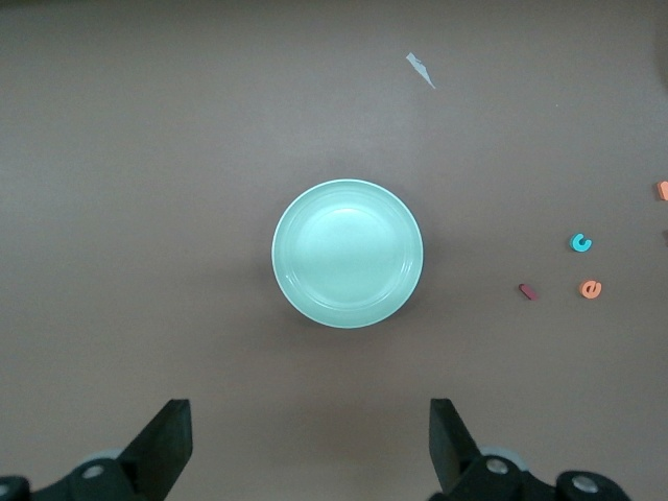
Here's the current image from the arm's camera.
- What is the depth gap between the gripper fingertips and the green plate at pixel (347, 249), along the approach direction only?
- The axial distance from the jaws to the green plate is 38.8 centimetres.
- vertical distance from gripper axis to the green plate (end-effector frame)?
- In the end effector frame, the vertical misalignment between the approach axis and the green plate is 3.5 centimetres up.
- Does aligning the hand with the green plate involve moving right? (yes/no)
- yes
